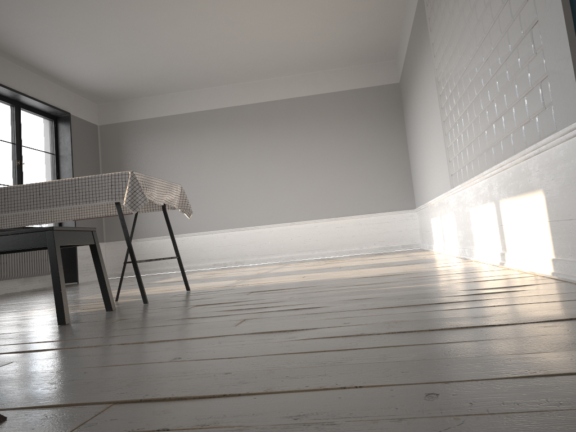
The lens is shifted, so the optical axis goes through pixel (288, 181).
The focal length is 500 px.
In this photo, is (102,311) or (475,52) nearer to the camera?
(102,311)

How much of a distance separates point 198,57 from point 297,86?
1.83 metres

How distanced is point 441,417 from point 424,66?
498 cm

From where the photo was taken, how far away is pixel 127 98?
853 cm

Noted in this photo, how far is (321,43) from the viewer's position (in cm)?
697

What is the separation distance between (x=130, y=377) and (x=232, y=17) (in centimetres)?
539

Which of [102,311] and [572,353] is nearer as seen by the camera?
[572,353]

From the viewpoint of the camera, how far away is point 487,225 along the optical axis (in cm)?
337

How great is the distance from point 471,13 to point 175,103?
621cm

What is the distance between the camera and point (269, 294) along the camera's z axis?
8.95 ft

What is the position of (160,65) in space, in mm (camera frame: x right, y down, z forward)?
(-1850, -1684, 7195)

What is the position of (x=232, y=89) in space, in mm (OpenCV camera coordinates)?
(-937, -1544, 8329)

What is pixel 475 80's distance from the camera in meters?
3.14

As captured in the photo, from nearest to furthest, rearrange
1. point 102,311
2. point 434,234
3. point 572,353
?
point 572,353
point 102,311
point 434,234

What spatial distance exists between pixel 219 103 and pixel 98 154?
2273 mm

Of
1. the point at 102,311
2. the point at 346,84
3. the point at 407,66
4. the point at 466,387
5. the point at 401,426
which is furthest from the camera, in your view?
the point at 346,84

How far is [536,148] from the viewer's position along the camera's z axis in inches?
88.3

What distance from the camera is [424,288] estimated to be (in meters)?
2.27

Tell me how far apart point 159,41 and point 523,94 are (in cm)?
512

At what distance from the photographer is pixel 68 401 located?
3.17 feet

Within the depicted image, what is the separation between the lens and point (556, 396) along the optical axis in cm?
73

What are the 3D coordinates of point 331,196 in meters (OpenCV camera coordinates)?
(0.68, 0.22, 7.89)

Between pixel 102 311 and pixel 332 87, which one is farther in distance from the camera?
pixel 332 87
